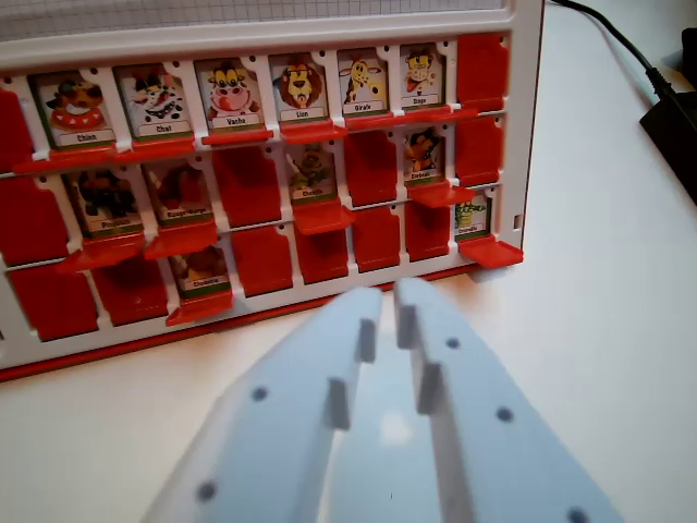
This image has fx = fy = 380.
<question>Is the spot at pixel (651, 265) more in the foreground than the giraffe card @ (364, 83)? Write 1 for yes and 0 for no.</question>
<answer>0</answer>
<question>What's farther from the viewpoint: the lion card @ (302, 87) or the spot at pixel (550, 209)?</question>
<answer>I think the spot at pixel (550, 209).</answer>
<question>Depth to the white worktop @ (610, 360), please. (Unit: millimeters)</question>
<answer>225 mm.</answer>
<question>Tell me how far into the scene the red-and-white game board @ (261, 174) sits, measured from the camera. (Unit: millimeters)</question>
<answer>Somewhere near 181 mm.</answer>
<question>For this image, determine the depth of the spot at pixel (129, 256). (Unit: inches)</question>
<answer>6.1 in or so.</answer>
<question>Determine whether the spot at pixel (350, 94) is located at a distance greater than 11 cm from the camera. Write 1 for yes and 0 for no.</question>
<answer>1</answer>
